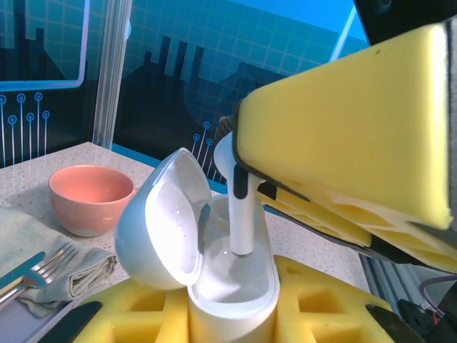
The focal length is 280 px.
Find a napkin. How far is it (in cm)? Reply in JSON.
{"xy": [24, 237], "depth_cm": 35.1}
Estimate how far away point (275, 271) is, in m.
0.066
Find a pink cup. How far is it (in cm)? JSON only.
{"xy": [91, 196], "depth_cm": 45.6}
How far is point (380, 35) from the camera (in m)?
0.117
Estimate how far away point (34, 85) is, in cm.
52.5
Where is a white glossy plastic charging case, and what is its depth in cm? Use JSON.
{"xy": [173, 241], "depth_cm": 6.1}
